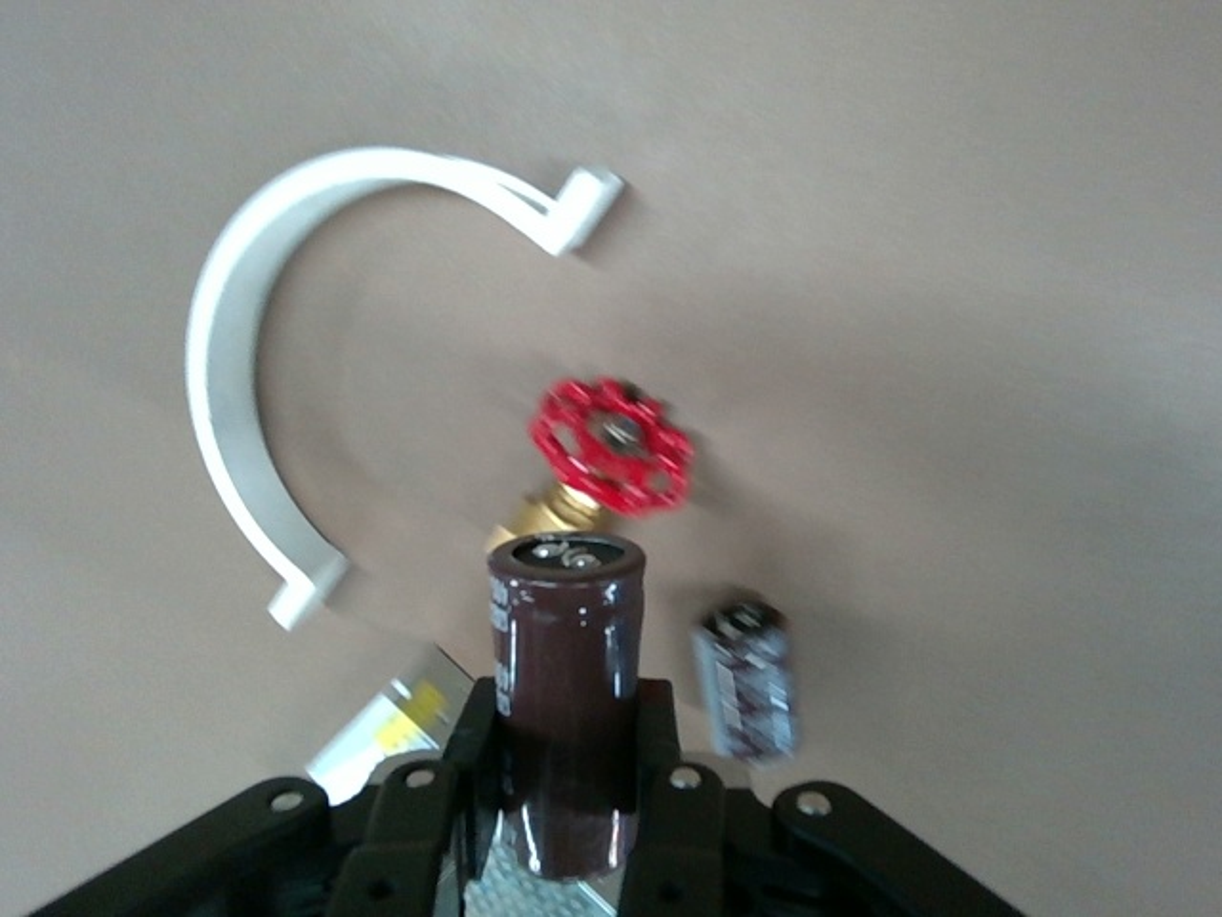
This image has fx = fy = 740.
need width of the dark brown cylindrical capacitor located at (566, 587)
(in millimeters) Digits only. 26
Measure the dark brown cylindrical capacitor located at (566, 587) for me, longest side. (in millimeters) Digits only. 65
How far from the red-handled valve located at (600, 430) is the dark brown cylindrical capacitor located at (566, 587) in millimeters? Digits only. 95
